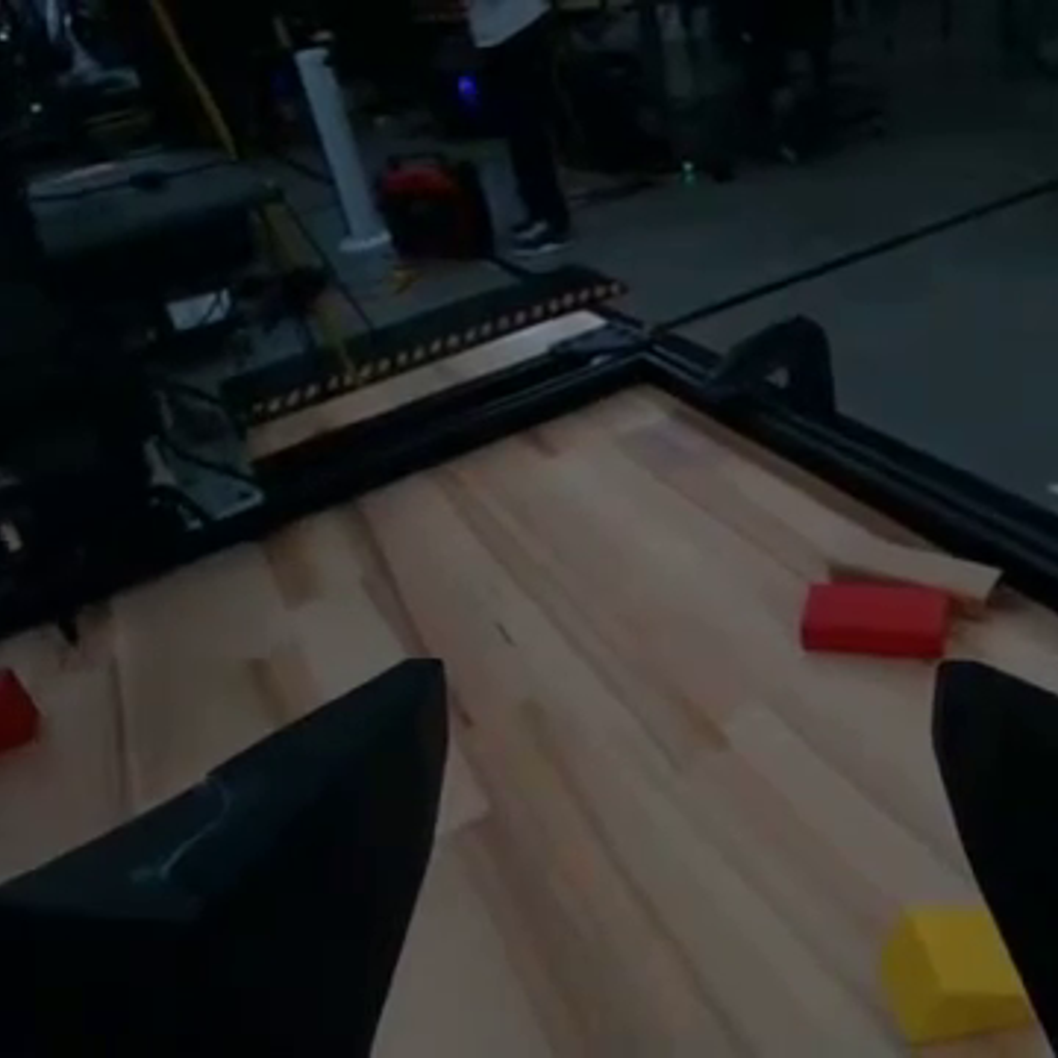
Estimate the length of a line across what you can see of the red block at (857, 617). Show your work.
Physical size ~ 6.1 cm
Edges: (804, 615), (948, 623)
Size in the image = sqrt((948 - 804)**2 + (623 - 615)**2) = 144 px
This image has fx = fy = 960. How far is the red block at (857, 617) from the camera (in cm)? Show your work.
Distance from the camera = focal length * physical size / size in the image = 960 * 6.1 / 144 = 40.7 cm
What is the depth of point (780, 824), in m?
0.353
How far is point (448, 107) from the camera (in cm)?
467.3
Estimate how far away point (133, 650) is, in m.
0.527
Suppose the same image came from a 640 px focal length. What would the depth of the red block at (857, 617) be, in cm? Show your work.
Distance from the camera = focal length * physical size / size in the image = 640 * 6.1 / 144 = 27.1 cm
